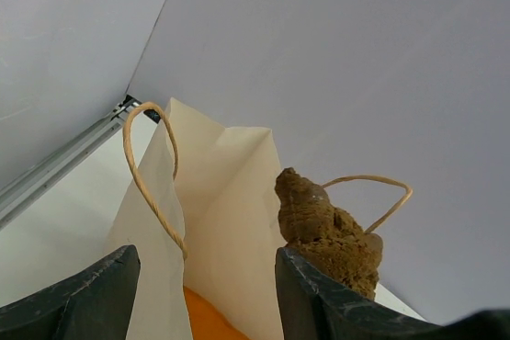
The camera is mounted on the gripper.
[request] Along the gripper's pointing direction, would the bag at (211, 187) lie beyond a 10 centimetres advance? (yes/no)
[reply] Yes
